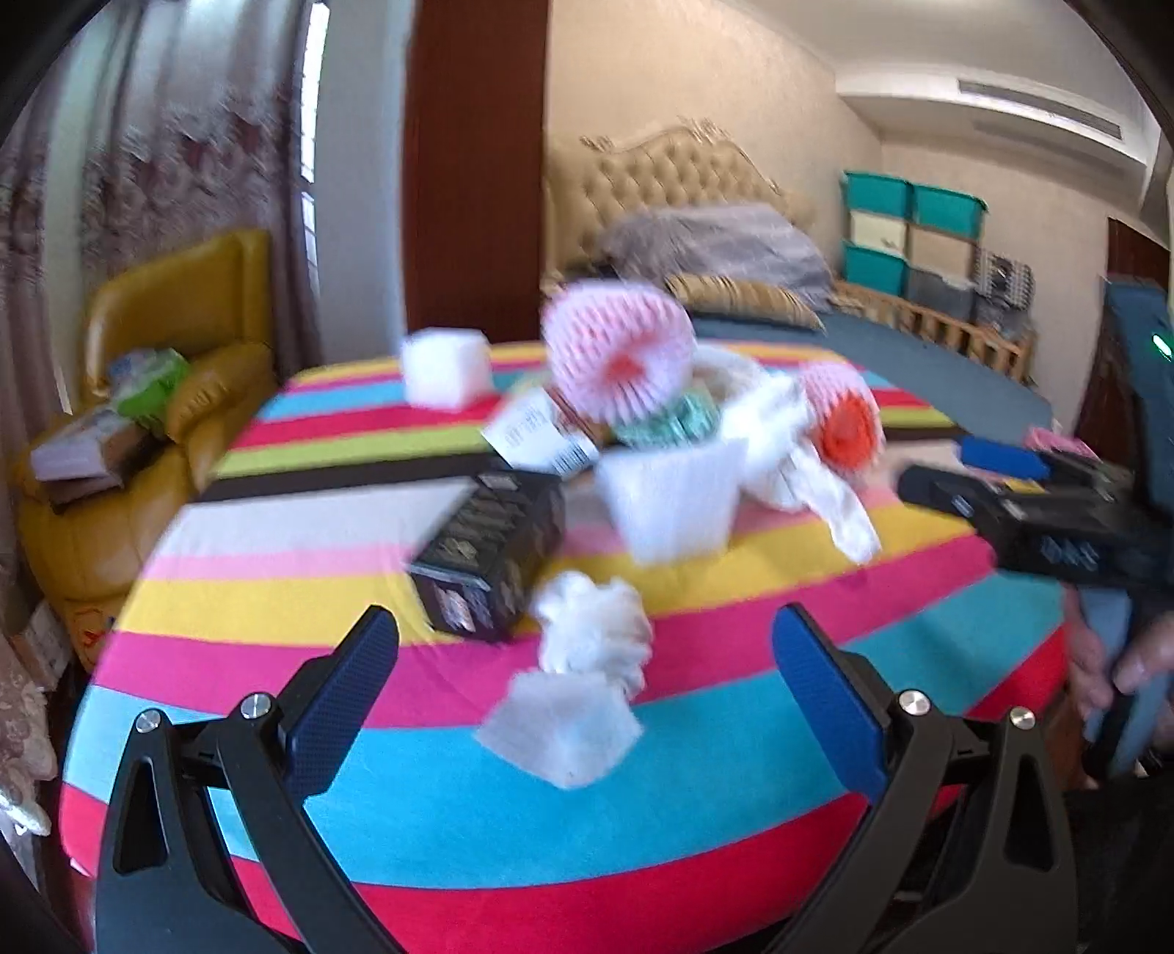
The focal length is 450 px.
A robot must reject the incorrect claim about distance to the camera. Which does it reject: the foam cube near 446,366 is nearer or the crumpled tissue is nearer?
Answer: the foam cube is nearer
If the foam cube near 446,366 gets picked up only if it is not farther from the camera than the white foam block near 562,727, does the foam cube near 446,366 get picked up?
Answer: no
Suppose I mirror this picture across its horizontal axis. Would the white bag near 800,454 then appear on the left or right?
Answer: right
